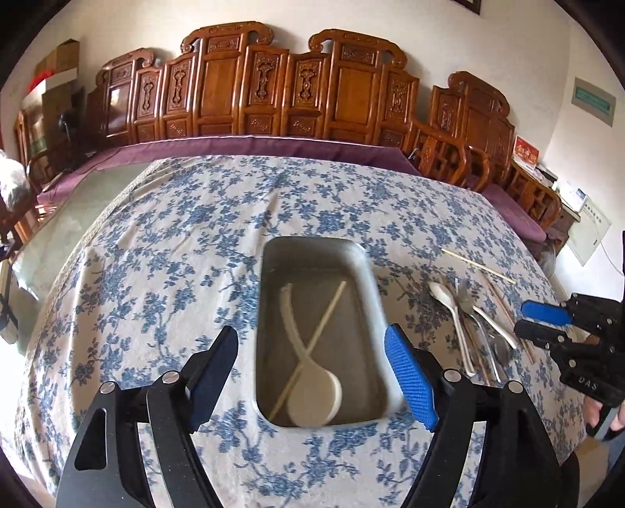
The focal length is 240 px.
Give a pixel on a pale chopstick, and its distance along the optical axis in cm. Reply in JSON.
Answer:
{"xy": [329, 314], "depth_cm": 27.6}

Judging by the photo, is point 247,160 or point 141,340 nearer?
point 141,340

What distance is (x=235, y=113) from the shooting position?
1005mm

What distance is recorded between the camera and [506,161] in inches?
43.74

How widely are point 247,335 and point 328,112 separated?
3.821 ft

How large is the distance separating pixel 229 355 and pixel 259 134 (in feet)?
4.071

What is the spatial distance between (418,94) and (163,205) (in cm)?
136.8

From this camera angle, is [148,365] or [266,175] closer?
[148,365]

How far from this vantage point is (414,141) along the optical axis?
3.377 ft

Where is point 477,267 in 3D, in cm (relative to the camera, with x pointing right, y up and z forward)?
(31.2, -0.4, 37.7)

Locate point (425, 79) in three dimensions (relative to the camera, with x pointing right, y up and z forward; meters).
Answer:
(0.640, 1.052, 0.931)

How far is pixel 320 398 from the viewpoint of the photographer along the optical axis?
20.9 centimetres

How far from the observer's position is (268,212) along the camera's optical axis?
1.321ft

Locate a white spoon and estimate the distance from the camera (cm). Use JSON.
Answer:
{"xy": [313, 399], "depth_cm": 20.7}

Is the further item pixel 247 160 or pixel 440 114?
pixel 440 114

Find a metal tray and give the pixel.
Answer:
(270, 273)

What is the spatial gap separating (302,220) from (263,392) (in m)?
0.280

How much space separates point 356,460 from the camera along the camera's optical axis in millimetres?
166

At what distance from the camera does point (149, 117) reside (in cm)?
93.8

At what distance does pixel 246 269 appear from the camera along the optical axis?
0.310 metres

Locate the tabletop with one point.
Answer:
(74, 218)
